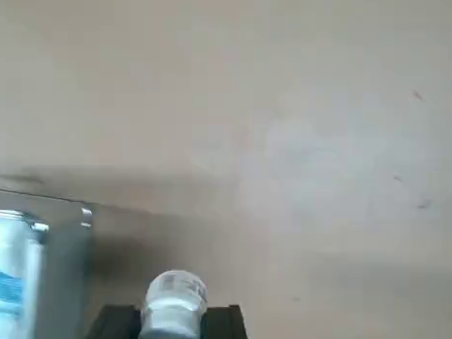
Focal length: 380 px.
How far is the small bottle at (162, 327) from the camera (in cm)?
12.9
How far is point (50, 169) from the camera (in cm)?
35.9
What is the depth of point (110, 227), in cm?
36.3
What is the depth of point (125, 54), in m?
0.348
